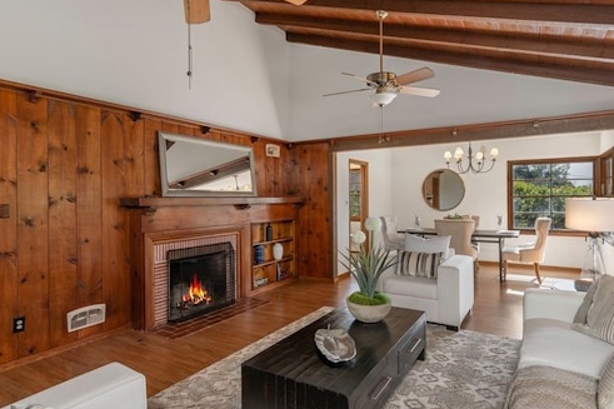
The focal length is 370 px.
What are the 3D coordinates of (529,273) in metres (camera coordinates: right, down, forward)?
(3.83, 1.18, 6.24)

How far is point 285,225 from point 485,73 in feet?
12.0

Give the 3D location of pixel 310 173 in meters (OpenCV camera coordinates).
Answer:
(0.07, -0.53, 6.11)

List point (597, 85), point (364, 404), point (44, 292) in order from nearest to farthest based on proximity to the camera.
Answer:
point (364, 404)
point (44, 292)
point (597, 85)

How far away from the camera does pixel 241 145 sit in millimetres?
5161

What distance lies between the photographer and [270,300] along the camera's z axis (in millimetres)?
4895

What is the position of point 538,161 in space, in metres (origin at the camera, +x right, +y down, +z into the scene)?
(4.27, -0.79, 6.62)

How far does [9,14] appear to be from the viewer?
9.69 feet

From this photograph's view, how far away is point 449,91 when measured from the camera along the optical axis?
15.7ft

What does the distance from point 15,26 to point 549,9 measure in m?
4.29

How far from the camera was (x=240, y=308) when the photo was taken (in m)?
4.56

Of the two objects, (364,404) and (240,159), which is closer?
(364,404)

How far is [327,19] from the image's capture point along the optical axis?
461 centimetres

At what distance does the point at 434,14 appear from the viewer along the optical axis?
321 centimetres

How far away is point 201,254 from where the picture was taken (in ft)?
14.6

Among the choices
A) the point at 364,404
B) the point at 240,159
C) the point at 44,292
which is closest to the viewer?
the point at 364,404

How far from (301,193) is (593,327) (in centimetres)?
450

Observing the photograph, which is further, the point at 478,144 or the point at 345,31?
the point at 478,144

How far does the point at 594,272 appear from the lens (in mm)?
3757

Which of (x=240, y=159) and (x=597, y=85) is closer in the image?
(x=597, y=85)

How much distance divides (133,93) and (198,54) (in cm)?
107

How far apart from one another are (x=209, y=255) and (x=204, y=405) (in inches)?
90.5

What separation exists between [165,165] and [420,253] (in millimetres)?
3022
